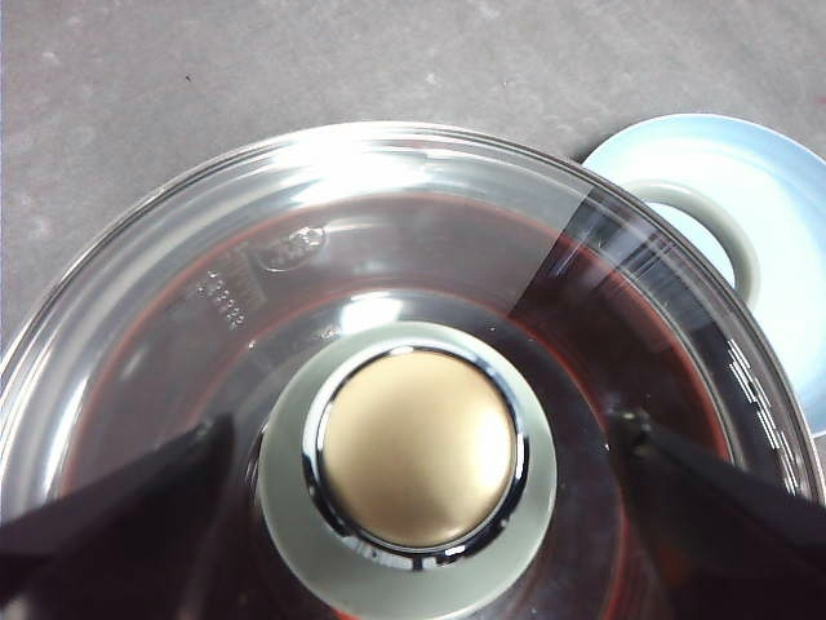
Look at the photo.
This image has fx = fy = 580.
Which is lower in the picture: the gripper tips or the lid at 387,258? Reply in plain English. In the picture, the gripper tips appear lower than the lid at 387,258.
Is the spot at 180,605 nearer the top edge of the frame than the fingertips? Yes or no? No.
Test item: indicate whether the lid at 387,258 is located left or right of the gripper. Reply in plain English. Easy: left.
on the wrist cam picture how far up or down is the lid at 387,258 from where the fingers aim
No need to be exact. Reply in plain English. Offset is 1 centimetre up.
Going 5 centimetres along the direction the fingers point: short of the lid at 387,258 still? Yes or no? yes
